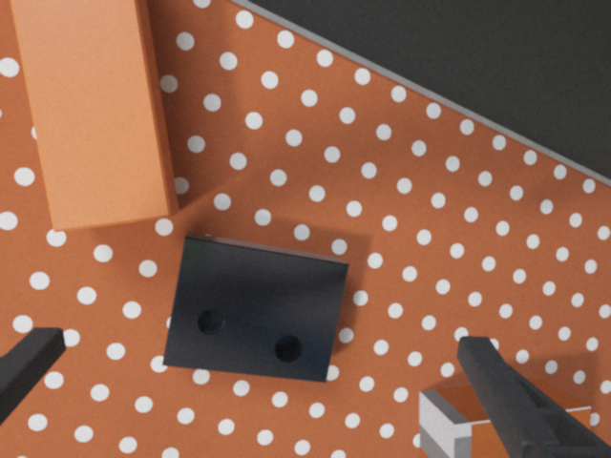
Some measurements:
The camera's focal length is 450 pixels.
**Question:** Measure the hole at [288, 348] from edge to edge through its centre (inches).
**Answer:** 0.4 in

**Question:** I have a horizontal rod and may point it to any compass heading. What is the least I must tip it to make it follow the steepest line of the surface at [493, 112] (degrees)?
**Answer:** 90 deg

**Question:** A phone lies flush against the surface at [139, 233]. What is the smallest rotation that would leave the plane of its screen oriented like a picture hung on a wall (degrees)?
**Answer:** 90 deg

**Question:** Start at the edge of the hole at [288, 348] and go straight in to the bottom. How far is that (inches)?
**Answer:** 0.4 in

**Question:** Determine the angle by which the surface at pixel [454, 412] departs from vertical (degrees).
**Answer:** 0 deg

